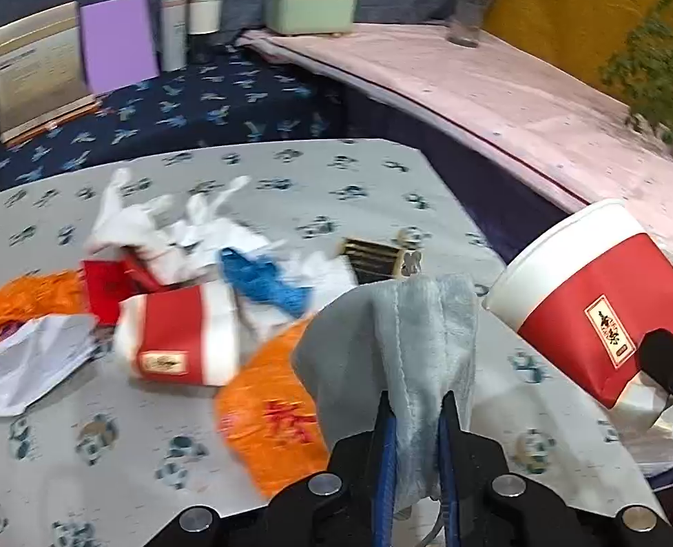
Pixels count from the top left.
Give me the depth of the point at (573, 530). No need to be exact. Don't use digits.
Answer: Fifty-two millimetres
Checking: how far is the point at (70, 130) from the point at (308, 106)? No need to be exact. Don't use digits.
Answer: Four hundred seventy-four millimetres
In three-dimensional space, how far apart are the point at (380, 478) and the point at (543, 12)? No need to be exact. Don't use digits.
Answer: One thousand two hundred ninety-three millimetres
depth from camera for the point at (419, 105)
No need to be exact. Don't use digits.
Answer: Five hundred ninety-six millimetres
